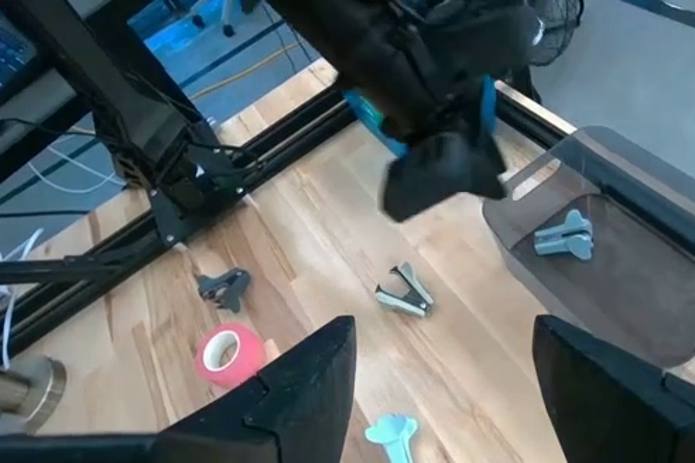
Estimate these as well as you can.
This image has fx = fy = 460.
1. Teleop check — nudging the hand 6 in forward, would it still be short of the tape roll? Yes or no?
Yes.
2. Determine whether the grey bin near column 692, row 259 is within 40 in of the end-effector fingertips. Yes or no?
Yes.
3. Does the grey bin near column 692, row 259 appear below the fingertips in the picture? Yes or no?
No.
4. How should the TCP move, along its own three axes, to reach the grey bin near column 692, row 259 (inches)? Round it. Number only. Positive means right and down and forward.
(9, 3, 11)
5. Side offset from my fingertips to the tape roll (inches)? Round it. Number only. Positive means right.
-8
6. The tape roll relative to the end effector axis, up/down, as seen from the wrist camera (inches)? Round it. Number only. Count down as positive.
8
